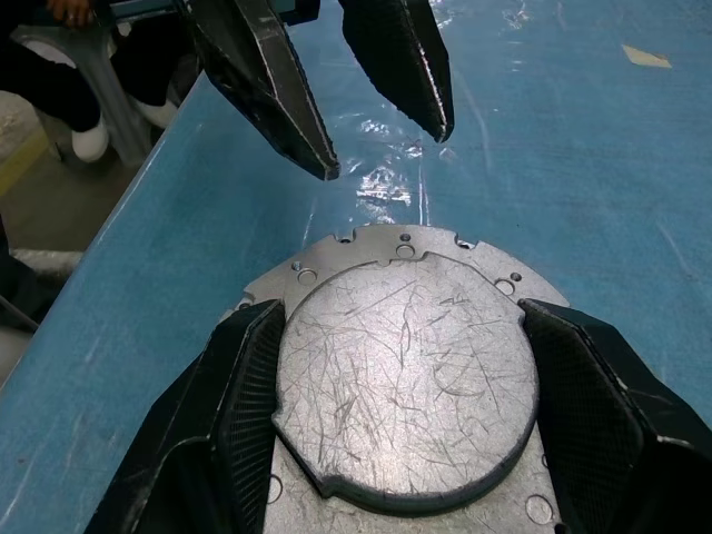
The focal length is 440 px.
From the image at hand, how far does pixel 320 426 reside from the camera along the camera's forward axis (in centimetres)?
7.8

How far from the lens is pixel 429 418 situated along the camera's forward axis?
7.9 cm

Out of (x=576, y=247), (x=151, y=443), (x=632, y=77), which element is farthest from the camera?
(x=632, y=77)

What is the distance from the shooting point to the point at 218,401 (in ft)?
0.214

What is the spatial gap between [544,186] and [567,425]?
0.150m

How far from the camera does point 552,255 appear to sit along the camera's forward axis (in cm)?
17.1

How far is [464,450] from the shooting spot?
0.075m

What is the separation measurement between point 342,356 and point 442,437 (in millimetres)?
24

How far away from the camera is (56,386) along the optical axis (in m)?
0.141

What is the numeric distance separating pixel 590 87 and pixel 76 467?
31.3cm

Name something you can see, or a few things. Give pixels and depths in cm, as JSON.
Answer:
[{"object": "scratched round lid", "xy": [406, 373], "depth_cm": 8.5}]

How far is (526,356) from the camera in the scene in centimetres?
8.8

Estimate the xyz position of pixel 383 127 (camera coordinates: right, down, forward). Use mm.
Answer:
(17, -78, 234)

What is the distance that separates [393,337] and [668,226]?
156 mm

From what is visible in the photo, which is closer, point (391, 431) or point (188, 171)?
point (391, 431)

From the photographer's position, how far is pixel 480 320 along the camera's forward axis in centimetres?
9.3

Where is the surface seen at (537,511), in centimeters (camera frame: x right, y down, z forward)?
(3.0, 3.9, 7.2)
